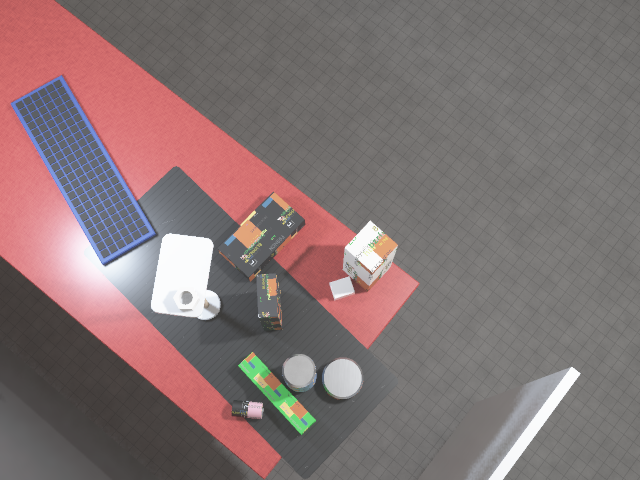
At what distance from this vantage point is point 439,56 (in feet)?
9.74

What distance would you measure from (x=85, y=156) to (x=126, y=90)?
18.1 centimetres

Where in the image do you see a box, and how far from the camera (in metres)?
[277,393], 1.781 metres

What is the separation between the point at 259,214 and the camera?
1865 mm

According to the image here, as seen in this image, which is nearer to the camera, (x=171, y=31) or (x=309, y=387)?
(x=309, y=387)

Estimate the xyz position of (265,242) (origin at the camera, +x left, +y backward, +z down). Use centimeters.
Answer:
(11.5, -185.0, 0.5)

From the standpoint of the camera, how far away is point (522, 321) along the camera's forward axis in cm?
275.0

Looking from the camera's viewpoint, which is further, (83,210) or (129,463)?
(129,463)

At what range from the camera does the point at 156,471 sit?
8.685 ft

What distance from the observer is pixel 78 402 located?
8.851ft

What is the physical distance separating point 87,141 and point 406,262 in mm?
1202

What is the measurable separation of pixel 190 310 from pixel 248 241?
346 mm

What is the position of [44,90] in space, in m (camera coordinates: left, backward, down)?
(0.616, -1.966, -0.334)

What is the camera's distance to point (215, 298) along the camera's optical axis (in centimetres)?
186.0

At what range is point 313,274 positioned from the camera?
1880 millimetres

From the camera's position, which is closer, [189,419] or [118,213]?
[118,213]

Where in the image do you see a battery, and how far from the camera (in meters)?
(247, 409), 1.779 meters

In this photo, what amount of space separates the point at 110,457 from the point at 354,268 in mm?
1015

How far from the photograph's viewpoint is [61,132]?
6.382ft
